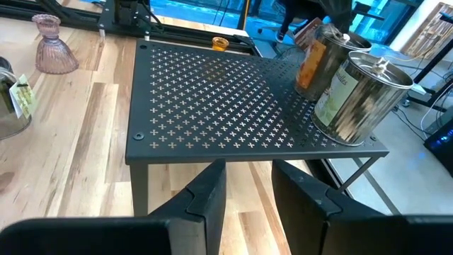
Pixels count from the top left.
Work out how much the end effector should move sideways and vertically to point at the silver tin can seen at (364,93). Right 13.2 cm; up 0.5 cm
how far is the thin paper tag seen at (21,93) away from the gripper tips Around 35.1 cm
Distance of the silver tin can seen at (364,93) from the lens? Around 24.3 cm
